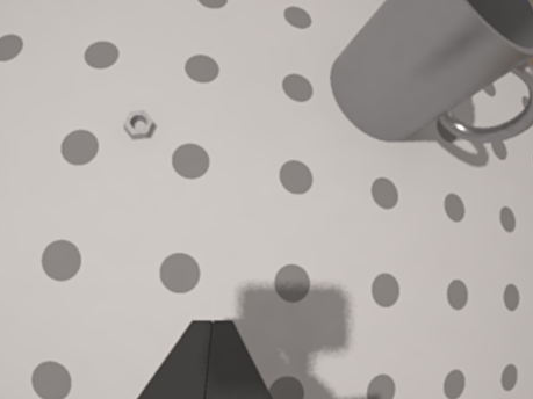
[INFO] TCP correction for the nut near (142, 117): 1.6 inches to the left and 1.8 inches up
[INFO] end effector aim correction toward the mug near (440, 53): 3.8 inches to the right and 3.3 inches up
[INFO] fingertip-to-surface at (1, 219) distance: 4.8 inches
[INFO] tool tip to the mug near (440, 53) along axis: 3.1 inches
[INFO] end effector approach offset of the nut near (142, 117): 4.1 inches
